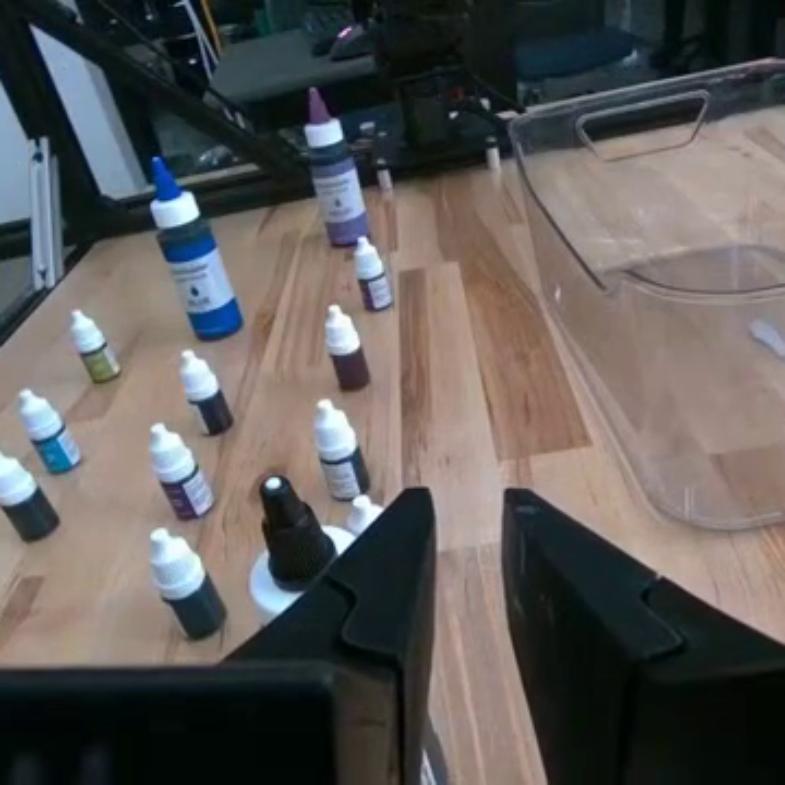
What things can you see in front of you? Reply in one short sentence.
I can see small white-capped bottles, larger bottles with blue, purple and black tips, a clear plastic bin, a wooden surface and black gripper jaws.

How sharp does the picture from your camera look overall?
It is somewhat soft and grainy, but the main objects are still easy to make out.

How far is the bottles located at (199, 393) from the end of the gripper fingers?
The separation between the fingertips and the bottles located at (199, 393) measures 284mm.

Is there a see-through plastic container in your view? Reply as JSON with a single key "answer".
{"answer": "yes"}

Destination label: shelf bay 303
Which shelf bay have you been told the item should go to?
Shelf bay 303

